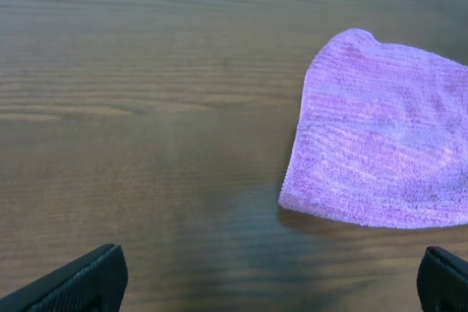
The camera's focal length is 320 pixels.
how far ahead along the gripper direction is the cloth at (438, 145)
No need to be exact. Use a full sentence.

To be level with the cloth at (438, 145), the gripper must still advance 20cm.

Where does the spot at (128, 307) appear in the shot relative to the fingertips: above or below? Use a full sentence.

In the shot, the spot at (128, 307) is below the fingertips.

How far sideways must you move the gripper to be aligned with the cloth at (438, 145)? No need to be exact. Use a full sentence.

Seen from the wrist camera, the cloth at (438, 145) is offset from the fingertips by 16cm to the right.

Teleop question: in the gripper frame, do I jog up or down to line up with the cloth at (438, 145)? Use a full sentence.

In the gripper's frame, the vertical direction toward the cloth at (438, 145) is down.

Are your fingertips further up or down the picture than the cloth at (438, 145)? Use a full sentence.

The fingertips are further down in the picture.

